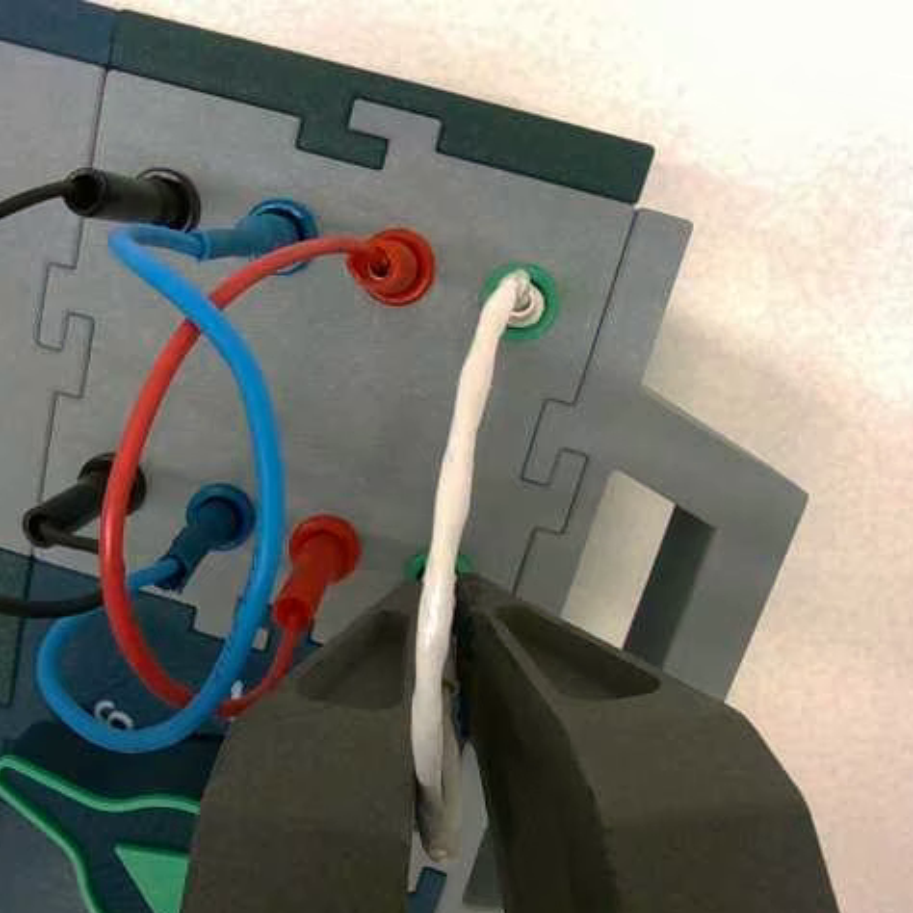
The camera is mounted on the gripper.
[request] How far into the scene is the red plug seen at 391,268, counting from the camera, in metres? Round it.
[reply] 0.14 m
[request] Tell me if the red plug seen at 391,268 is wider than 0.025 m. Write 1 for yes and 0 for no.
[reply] 0
